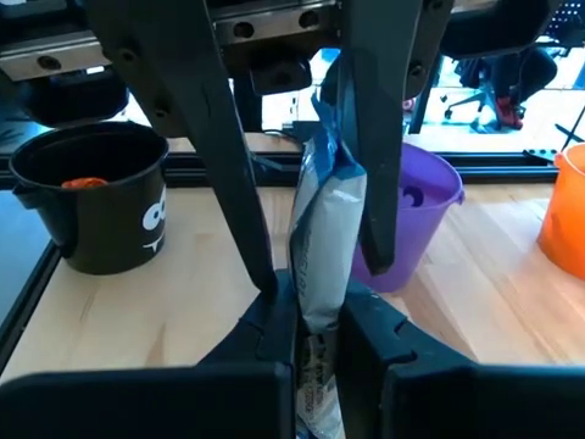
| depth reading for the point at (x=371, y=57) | 3.8 inches |
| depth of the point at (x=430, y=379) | 1.8 inches |
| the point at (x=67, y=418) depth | 1.4 inches |
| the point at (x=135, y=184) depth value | 14.1 inches |
